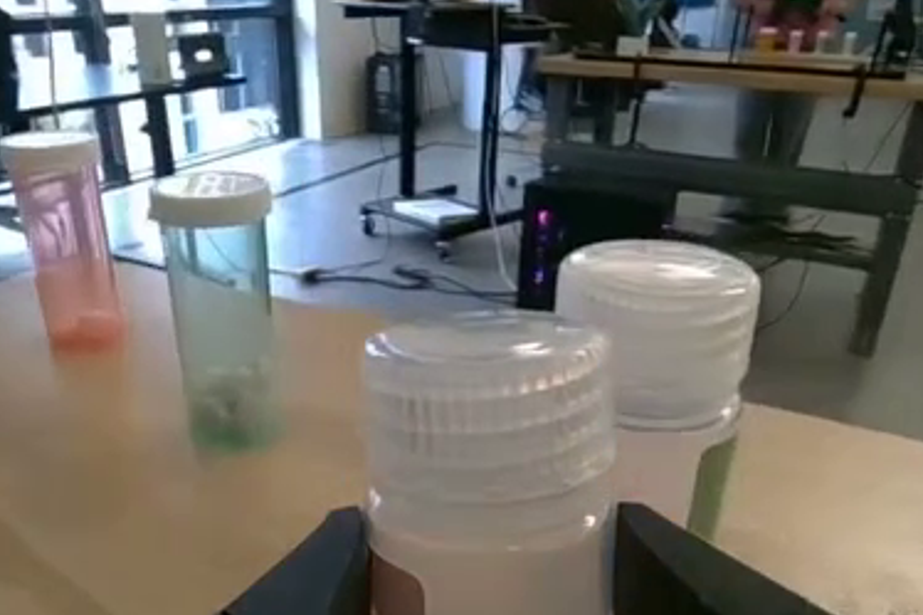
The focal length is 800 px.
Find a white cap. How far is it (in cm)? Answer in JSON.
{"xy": [665, 292], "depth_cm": 12.6}
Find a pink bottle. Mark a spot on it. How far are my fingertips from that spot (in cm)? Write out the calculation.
Where the fingertips would meet: at (500, 541), depth ≈ 10.9 cm
Pink bottle: at (50, 156), depth ≈ 21.7 cm
Forward = object depth − fingertip depth = 21.7 − 10.9 = 10.8 cm
Right of the fingertips ≈ -11.2 cm
Down from the fingertips ≈ -8.6 cm
Distance = √(forward² + right² + down²) = √(10.8² + (-11.2)² + (-8.6)²) = 17.8 cm
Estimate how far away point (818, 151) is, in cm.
281.5
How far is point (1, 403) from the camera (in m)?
0.212
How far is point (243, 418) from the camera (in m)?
0.194
